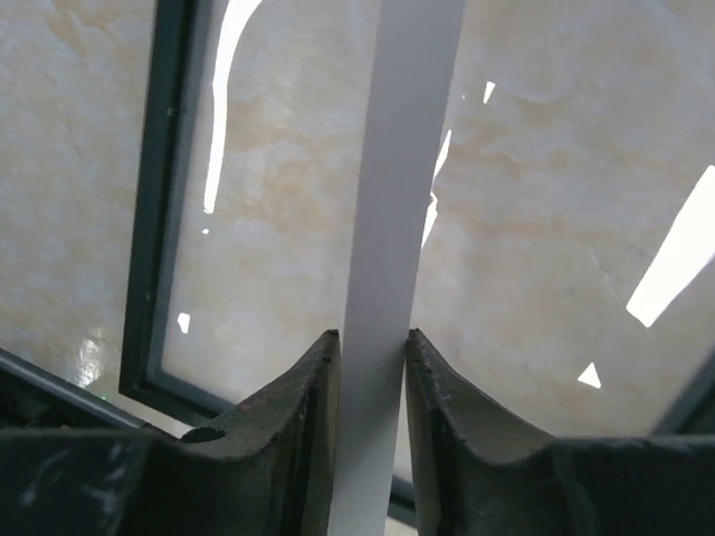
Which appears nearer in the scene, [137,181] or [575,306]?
[575,306]

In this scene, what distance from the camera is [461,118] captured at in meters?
0.224

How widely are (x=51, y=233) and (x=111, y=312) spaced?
62 mm

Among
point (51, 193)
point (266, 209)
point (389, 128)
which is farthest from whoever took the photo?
point (51, 193)

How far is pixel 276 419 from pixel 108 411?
34.8 centimetres

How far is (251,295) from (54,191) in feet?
0.465

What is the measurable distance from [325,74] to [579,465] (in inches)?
9.14

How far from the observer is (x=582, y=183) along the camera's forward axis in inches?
8.61

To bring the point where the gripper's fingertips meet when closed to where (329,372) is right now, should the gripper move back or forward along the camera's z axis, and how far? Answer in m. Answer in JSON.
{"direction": "back", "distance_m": 0.036}

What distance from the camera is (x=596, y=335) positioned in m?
0.243

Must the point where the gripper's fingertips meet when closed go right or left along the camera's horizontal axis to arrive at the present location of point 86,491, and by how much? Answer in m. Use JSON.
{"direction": "left", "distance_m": 0.022}

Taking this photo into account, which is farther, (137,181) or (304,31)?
(137,181)

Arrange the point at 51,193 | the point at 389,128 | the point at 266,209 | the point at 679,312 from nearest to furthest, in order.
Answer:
the point at 389,128 → the point at 679,312 → the point at 266,209 → the point at 51,193

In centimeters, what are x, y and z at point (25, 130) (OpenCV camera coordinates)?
(-20.0, -8.3, 30.0)

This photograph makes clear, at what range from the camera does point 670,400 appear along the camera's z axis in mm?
244

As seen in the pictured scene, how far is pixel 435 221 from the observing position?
247mm

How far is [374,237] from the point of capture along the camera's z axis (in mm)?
127

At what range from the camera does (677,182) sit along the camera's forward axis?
0.207 metres

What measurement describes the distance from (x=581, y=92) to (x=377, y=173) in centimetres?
13.6

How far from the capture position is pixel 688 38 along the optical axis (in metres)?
0.187

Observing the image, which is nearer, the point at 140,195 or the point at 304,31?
the point at 304,31

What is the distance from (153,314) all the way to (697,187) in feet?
1.024

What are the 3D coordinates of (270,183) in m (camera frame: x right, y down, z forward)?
(-0.047, -0.046, 0.266)

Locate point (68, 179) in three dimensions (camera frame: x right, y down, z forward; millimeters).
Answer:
(-176, -54, 304)

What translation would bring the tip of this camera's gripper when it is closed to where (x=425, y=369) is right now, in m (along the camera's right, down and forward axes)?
(0.010, 0.001, -0.041)

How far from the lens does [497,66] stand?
0.212m

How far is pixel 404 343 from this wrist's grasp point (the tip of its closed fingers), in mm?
17
